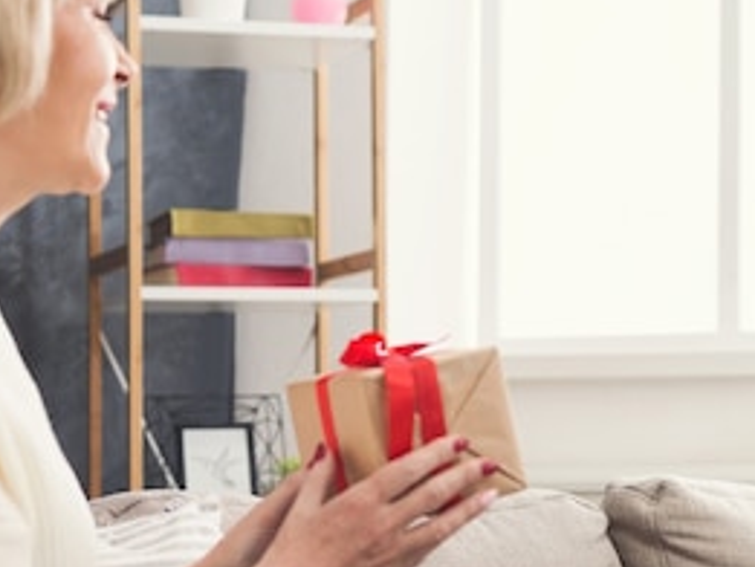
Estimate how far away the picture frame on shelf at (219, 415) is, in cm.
437.1
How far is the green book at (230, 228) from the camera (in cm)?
403.9
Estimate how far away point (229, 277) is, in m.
4.035
